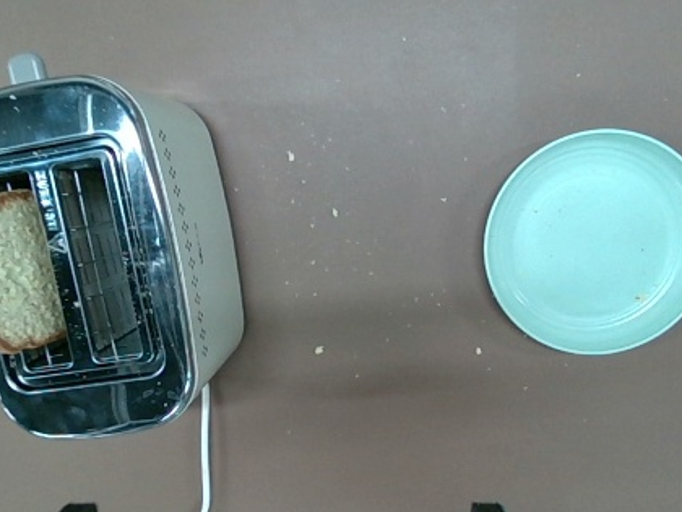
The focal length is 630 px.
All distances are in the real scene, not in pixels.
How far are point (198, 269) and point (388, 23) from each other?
27.7 cm

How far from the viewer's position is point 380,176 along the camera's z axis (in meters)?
0.58

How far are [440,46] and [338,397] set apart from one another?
33.9cm

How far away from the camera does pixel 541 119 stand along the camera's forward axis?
0.56m

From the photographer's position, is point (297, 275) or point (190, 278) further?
point (297, 275)

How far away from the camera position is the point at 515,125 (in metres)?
0.57

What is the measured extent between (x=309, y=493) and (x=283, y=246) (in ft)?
0.83

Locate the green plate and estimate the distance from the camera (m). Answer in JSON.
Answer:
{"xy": [599, 241], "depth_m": 0.570}

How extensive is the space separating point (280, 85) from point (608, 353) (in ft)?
1.26

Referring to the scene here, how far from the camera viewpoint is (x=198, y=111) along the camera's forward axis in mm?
582

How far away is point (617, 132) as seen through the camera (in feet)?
1.78

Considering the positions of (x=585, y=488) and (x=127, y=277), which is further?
(x=585, y=488)

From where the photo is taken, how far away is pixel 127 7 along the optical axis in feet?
1.88

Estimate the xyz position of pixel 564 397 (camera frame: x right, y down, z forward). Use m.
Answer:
(0.212, 0.135, 0.598)

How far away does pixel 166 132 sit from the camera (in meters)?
0.45

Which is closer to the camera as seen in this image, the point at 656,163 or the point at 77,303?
the point at 77,303

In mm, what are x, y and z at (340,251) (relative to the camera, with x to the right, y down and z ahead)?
(-1, -4, 592)

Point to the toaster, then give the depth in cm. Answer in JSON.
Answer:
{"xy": [91, 256], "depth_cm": 44.1}

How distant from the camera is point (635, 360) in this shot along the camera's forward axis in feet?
1.93

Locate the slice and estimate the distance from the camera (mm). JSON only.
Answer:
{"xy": [5, 272], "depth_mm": 406}
